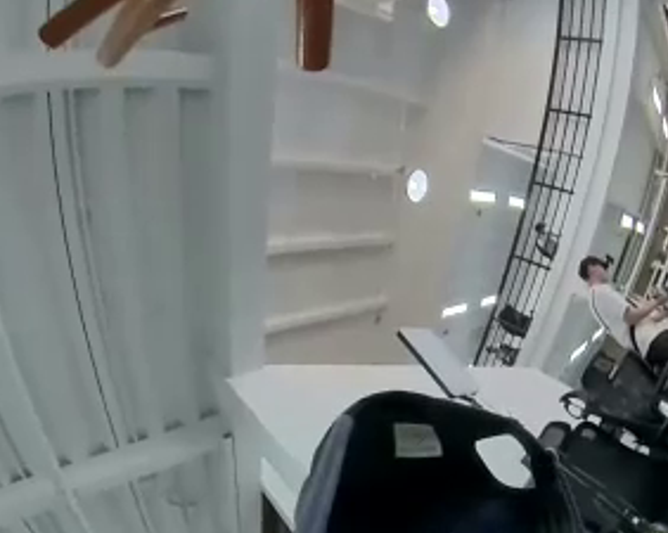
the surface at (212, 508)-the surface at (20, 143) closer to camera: The surface at (20, 143)
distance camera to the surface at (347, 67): 5.45 m
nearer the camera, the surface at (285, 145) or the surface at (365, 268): The surface at (285, 145)
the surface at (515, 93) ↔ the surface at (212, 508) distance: 7.55 m
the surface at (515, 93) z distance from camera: 6.12 m
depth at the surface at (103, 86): 1.31 m
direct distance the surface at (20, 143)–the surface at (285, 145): 4.43 m
